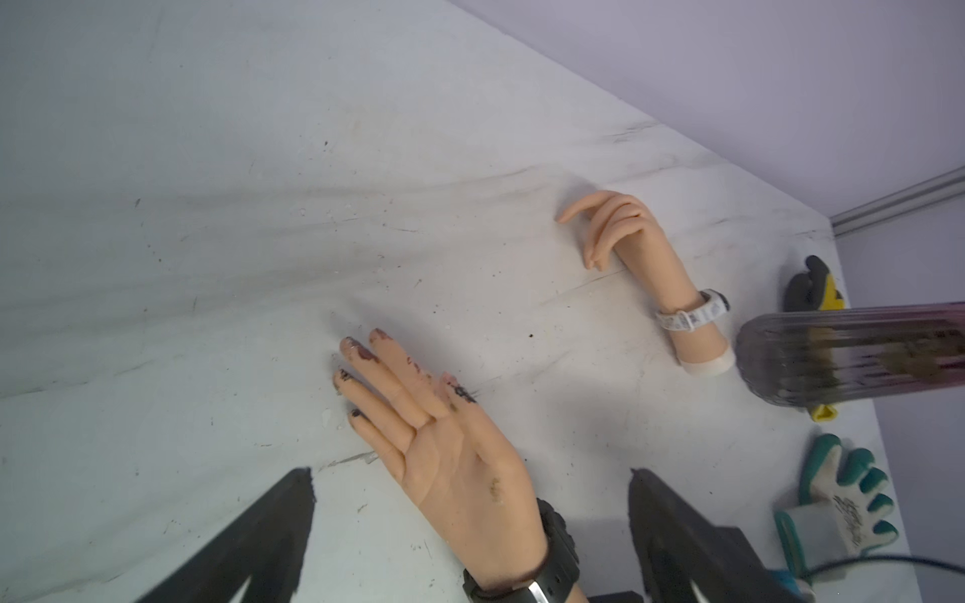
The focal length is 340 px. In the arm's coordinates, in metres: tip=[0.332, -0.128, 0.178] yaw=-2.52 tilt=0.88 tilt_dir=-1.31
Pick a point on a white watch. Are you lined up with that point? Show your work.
White watch: pixel (685, 321)
Going straight down, the gripper lands at: (390, 452)
Error right in the image ≈ 0.261 m
Error up in the image ≈ 0.100 m
Image right, in the arm's axes = (cos(yaw), sin(yaw)) = (cos(-2.52), sin(-2.52)) = (-0.813, -0.582)
Image up, in the arm's axes = (-sin(yaw), cos(yaw)) = (0.582, -0.813)
Move = error right × image right + error up × image up = 0.261 × (-0.813, -0.582) + 0.100 × (0.582, -0.813) = (-0.154, -0.233) m
New position = tip + move = (0.332, -0.128) + (-0.154, -0.233) = (0.178, -0.361) m
Distance to move = √((-0.154)² + (-0.233)²) = 0.279 m
Lined up (within 0.02 m)? 0.279 ≥ 0.02, so no
